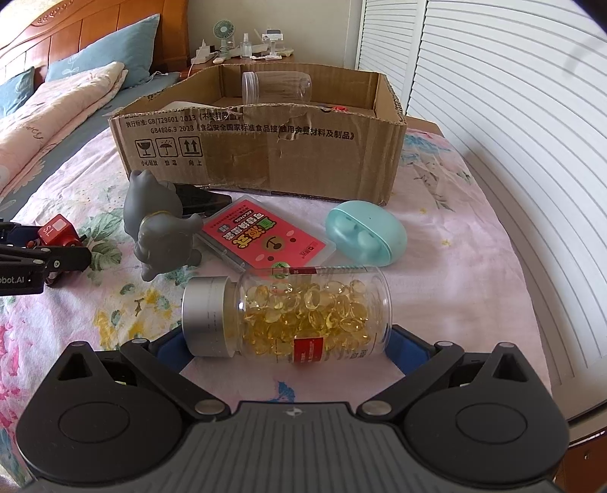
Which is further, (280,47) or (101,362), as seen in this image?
(280,47)

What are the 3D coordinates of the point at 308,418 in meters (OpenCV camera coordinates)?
(0.003, 0.034, 0.053)

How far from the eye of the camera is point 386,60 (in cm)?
81.5

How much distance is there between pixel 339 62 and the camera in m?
1.230

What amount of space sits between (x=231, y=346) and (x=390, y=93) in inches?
10.29

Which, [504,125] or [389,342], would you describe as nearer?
[389,342]

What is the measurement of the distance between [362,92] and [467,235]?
0.275 meters

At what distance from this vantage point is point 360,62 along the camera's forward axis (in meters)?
1.134

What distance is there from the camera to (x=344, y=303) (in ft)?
0.356

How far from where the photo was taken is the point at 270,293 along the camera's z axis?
11.0cm

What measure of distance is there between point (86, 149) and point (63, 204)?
0.153 m

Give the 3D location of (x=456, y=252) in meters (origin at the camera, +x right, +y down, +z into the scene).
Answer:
(0.124, -0.005, 0.189)

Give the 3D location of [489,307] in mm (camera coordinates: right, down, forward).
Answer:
(134, 33, 157)

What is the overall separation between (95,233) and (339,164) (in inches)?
8.40

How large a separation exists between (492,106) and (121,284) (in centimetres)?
55.7

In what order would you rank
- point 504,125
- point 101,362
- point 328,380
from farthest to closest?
point 504,125
point 328,380
point 101,362

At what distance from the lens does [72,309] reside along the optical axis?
0.501 feet

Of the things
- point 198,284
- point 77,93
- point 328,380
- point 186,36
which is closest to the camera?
point 198,284

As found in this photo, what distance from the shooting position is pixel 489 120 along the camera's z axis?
35.3cm

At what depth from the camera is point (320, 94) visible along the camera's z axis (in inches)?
14.47

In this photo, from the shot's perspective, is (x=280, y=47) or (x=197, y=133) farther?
(x=280, y=47)

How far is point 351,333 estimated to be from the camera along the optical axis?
0.107 metres

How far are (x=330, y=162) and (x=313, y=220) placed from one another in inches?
1.79
